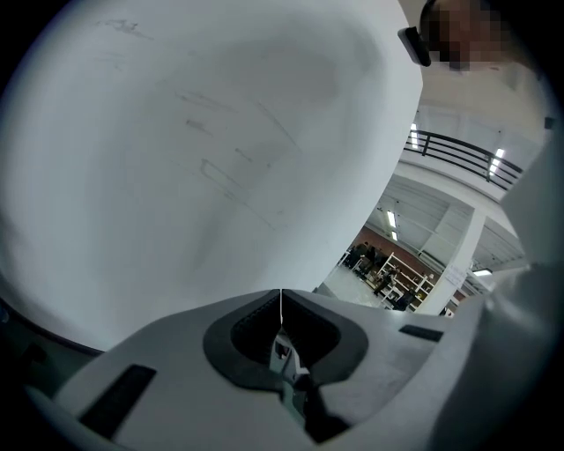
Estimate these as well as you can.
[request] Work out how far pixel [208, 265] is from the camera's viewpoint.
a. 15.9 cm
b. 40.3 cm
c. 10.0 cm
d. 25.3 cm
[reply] d
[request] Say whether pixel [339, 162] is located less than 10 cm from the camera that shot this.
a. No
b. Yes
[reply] a
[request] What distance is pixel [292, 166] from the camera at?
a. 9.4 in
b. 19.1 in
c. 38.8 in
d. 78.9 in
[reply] a
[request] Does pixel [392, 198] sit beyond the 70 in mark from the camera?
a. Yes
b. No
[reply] a
